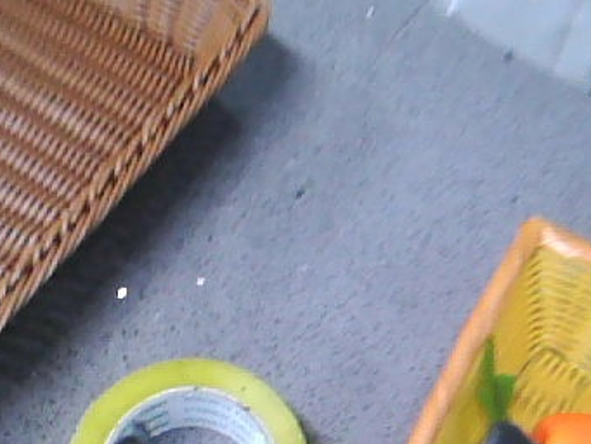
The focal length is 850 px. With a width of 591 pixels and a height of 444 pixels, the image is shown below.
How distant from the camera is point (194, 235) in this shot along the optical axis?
1.618 ft

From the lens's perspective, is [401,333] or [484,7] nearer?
[401,333]

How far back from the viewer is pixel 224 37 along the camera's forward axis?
1.670 ft

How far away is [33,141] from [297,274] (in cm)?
17.1

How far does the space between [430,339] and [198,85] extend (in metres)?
0.19

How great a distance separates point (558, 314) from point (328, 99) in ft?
0.67

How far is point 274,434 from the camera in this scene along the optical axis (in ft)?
1.29

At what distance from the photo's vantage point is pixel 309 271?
0.49 m

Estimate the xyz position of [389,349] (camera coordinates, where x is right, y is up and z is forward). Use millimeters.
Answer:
(52, -71, 468)

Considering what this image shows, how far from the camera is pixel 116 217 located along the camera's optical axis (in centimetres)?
49.2

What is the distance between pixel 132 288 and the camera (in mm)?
471

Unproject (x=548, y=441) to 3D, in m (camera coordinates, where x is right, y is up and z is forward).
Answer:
(0.122, -0.106, 0.403)

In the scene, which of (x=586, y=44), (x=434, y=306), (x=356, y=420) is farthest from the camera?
(x=586, y=44)

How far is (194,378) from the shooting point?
406 millimetres

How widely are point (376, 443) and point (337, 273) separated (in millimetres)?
102

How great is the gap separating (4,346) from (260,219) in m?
0.16

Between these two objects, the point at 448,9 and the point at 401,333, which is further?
the point at 448,9

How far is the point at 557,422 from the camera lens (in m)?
0.41

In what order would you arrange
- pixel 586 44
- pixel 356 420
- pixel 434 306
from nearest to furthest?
1. pixel 356 420
2. pixel 434 306
3. pixel 586 44

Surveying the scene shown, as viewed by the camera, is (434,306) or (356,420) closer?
(356,420)

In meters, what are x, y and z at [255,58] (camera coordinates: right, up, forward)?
(-0.026, 0.108, 0.567)

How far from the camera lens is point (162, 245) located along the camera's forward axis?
48.7 cm

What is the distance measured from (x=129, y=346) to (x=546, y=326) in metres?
0.23
